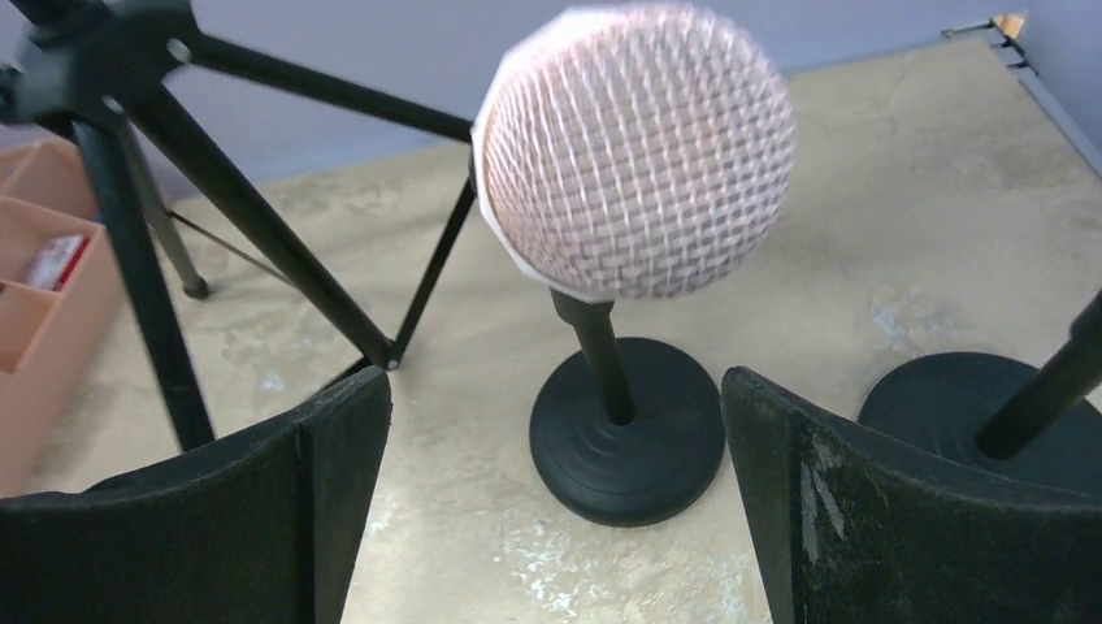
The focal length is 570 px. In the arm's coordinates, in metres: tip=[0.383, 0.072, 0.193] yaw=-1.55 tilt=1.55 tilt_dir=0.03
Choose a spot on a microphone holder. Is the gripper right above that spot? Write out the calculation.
Microphone holder: pixel (625, 432)
Where the gripper would land: (646, 558)
Offset right in the image ~ -0.003 m
Offset up in the image ~ 0.061 m
Image right, in the arm's axes = (cos(yaw), sin(yaw)) = (cos(-1.55), sin(-1.55)) = (0.021, -1.000)
Image up, in the arm's axes = (-sin(yaw), cos(yaw)) = (1.000, 0.021)
Move = offset right * image right + offset up * image up = -0.003 * (0.021, -1.000) + 0.061 * (1.000, 0.021) = (0.061, 0.004) m
Target = tip + move = (0.383, 0.072) + (0.061, 0.004) = (0.444, 0.076) m
Distance to move = sqrt(0.061**2 + 0.004**2) = 0.061 m
Lined up (within 0.02 m)? 0.061 >= 0.02, so no
